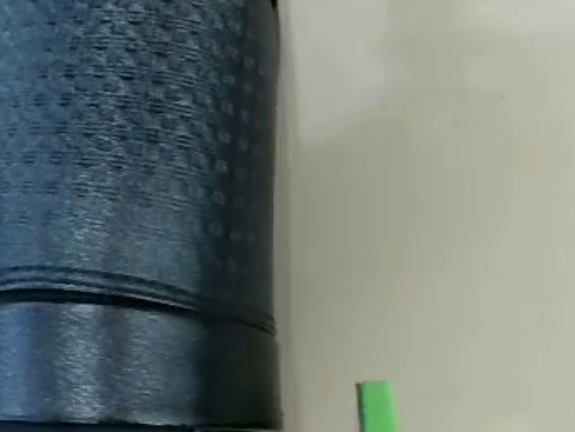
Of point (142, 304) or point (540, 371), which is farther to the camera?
point (540, 371)

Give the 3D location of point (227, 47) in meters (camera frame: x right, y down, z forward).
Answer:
(-0.012, -0.035, 0.122)

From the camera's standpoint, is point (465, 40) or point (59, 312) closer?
point (59, 312)

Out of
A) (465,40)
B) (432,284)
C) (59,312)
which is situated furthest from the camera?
(432,284)

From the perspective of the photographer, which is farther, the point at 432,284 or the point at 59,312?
the point at 432,284

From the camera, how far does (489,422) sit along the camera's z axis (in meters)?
0.20

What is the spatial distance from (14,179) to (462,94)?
11.5cm

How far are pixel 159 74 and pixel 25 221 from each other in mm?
38

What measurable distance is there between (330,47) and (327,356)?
0.320 feet

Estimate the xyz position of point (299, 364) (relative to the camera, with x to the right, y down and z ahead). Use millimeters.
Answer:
(4, 49, 197)

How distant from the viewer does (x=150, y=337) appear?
10.4 centimetres

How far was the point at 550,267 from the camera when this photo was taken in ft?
0.57

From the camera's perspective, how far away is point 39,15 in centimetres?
11.2

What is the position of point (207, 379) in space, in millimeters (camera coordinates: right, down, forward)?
(-14, 29, 105)

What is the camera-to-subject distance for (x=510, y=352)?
185mm

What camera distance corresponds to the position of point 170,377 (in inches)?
4.00

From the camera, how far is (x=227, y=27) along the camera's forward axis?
122 mm

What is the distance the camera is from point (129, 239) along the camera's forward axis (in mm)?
109

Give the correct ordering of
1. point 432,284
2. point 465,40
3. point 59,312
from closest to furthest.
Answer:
point 59,312 < point 465,40 < point 432,284

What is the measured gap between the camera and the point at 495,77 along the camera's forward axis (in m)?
0.16

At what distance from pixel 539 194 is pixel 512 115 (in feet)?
0.08

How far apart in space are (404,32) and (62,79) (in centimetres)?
9.0

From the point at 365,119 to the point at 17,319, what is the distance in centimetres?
10.5
